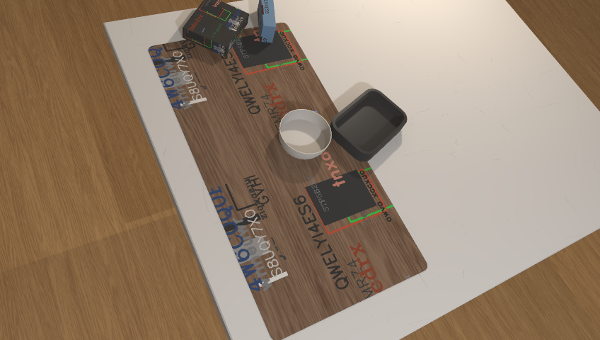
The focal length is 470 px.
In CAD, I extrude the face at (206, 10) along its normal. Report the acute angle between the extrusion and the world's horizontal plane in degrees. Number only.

90

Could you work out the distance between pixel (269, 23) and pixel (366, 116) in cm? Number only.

26.9

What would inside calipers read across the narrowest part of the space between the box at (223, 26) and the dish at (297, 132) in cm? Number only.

18.3

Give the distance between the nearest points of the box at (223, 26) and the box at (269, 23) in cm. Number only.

2.3

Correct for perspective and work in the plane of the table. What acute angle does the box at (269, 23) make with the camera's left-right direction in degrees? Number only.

84

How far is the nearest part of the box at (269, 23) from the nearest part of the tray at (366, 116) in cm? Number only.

21.4

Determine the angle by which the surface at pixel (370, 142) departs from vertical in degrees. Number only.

90

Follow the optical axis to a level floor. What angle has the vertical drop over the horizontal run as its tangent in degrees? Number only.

58

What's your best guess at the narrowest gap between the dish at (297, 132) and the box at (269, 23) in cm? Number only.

19.1

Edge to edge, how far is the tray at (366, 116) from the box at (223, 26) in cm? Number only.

24.6

